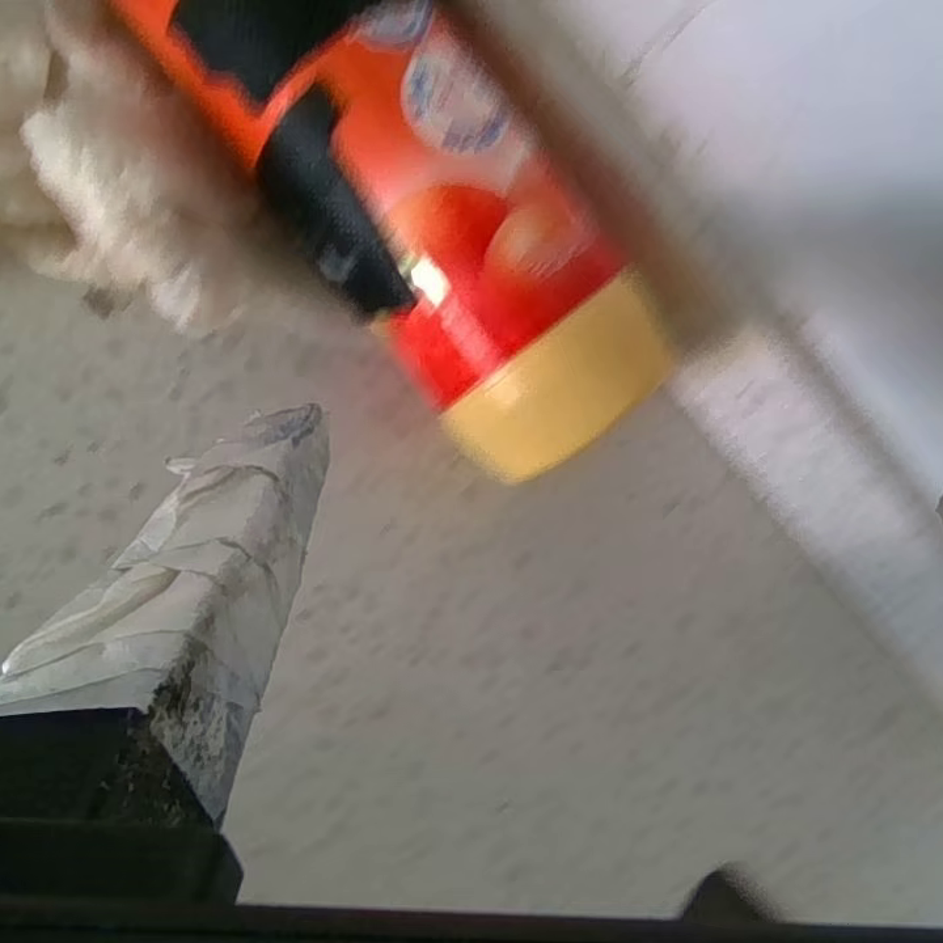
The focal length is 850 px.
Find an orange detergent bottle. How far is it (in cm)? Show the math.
Location: (351, 100)
Opposite edges: (309, 253), (505, 100)
Apparent size = √((505 − 309)² + (253 − 100)²) = 249 px
Real size ≈ 5.3 cm
Distance = focal length × real size ÷ apparent size = 850 × 5.3 ÷ 249 = 18.1 cm
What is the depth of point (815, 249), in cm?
19.4
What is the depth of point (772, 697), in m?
0.216
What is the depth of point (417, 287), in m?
0.177
